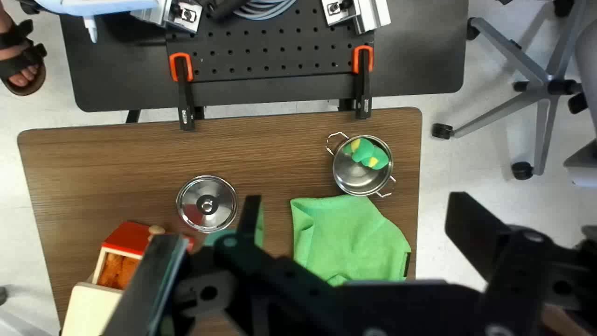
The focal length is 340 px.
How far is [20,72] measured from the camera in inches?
31.98

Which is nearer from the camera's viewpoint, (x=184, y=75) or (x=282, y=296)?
(x=282, y=296)

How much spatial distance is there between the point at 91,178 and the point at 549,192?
154.1cm

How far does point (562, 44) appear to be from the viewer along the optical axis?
1024 mm

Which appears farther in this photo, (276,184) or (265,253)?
(276,184)

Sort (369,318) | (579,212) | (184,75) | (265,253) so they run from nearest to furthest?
(369,318) < (265,253) < (184,75) < (579,212)

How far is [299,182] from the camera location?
0.550 m

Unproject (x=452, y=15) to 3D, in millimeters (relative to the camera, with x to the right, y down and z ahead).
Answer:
(232, -229, 514)

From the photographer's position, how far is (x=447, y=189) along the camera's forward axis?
1.301 metres

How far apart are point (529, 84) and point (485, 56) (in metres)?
0.181

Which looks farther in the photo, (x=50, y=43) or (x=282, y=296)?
(x=50, y=43)

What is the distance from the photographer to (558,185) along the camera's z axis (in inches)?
52.77

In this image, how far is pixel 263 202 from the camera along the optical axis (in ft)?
1.814

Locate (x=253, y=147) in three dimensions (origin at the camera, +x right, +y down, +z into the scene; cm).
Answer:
(-6.9, -3.3, 53.2)

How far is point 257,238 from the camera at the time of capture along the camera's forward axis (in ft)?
0.419

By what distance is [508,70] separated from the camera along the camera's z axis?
1.233 metres

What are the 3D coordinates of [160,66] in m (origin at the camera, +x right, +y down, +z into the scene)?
(-0.198, -0.148, 0.492)

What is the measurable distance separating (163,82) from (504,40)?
1.050 meters

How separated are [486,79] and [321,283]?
1374 millimetres

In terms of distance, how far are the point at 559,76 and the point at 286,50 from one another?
0.981 metres

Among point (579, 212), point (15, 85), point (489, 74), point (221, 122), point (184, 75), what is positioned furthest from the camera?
point (579, 212)

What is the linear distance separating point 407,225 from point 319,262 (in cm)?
16.4

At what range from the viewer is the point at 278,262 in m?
0.095
